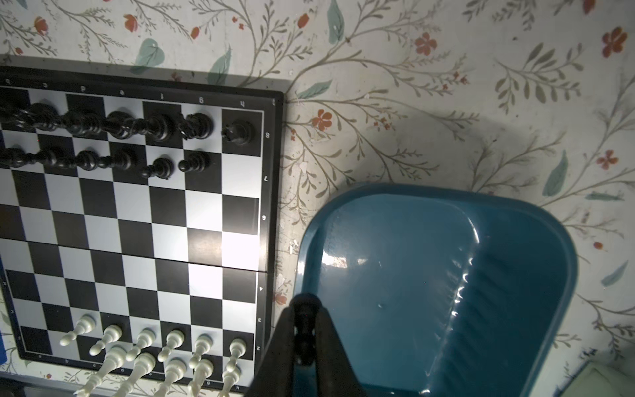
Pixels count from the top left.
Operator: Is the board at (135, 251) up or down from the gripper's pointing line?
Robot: down
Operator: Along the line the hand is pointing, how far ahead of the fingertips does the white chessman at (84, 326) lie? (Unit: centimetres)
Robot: ~8.1 centimetres
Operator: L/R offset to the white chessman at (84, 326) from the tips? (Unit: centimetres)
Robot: left: 21.7 centimetres
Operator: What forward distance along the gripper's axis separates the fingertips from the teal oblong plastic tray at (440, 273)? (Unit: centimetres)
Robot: ~8.6 centimetres
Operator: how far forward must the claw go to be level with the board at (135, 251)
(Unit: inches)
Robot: ~3.9 inches
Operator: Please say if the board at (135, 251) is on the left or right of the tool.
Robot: left
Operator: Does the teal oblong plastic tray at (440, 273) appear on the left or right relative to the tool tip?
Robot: right
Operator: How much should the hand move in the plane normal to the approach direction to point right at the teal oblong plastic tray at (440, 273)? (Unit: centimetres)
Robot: right: 12.3 centimetres and down: 6.3 centimetres
